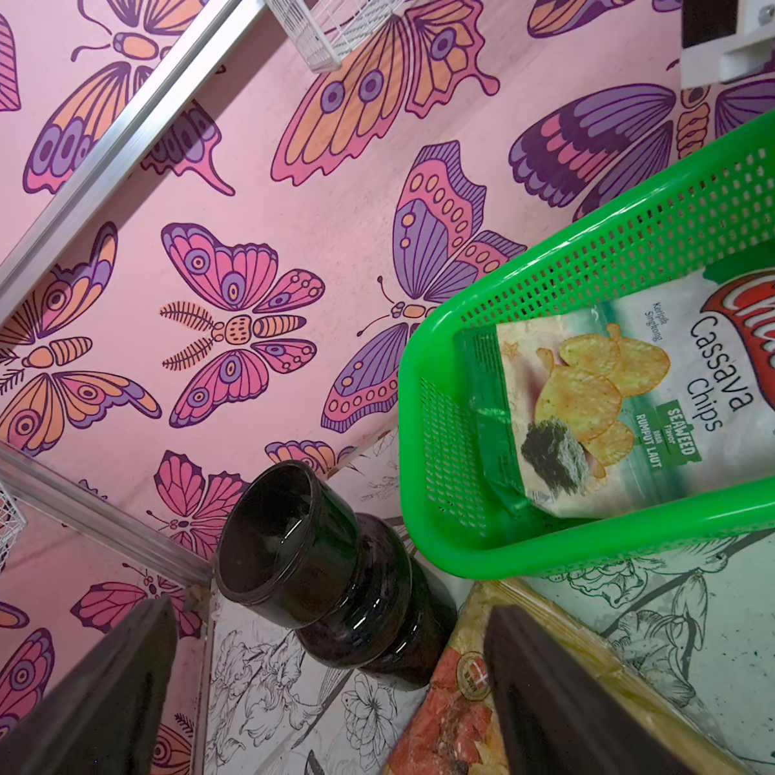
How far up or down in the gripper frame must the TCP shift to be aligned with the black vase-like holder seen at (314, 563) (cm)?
Move the gripper 11.9 centimetres down.
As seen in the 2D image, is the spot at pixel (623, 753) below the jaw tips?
Yes.
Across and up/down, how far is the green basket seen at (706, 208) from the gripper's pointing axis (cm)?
You'd move 28.0 centimetres right and 4.9 centimetres up.
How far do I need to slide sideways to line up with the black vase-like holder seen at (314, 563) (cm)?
Approximately 1.0 centimetres left.
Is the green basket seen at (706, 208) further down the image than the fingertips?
No.
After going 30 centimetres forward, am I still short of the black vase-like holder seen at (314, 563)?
no
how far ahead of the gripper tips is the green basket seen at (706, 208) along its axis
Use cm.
28.0 centimetres or so.
